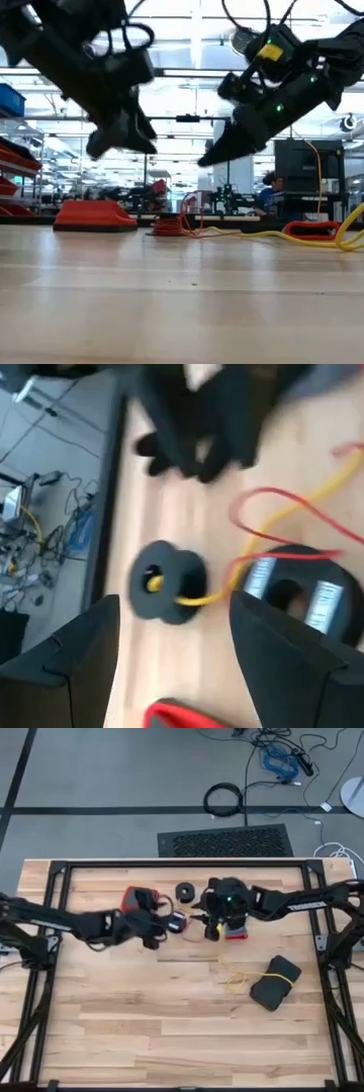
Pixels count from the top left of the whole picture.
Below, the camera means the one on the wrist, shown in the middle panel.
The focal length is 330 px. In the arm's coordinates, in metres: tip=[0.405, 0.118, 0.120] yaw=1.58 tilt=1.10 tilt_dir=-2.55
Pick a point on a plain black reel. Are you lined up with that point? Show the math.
Plain black reel: at (168, 582)
Going straight down, the gripper lands at: (336, 654)
Offset right in the image ≈ -0.098 m
Offset up in the image ≈ 0.064 m
Image right, in the arm's axes = (cos(yaw), sin(yaw)) = (cos(1.58), sin(1.58)) = (-0.009, 1.000)
Image up, in the arm's axes = (-sin(yaw), cos(yaw)) = (-1.000, -0.009)
Move = offset right × image right + offset up × image up = -0.098 × (-0.009, 1.000) + 0.064 × (-1.000, -0.009) = (-0.063, -0.099) m
New position = tip + move = (0.405, 0.118) + (-0.063, -0.099) = (0.342, 0.019) m
Length of the move = √((-0.063)² + (-0.099)²) = 0.117 m
Lined up (within 0.02 m)? 0.117 ≥ 0.02, so no
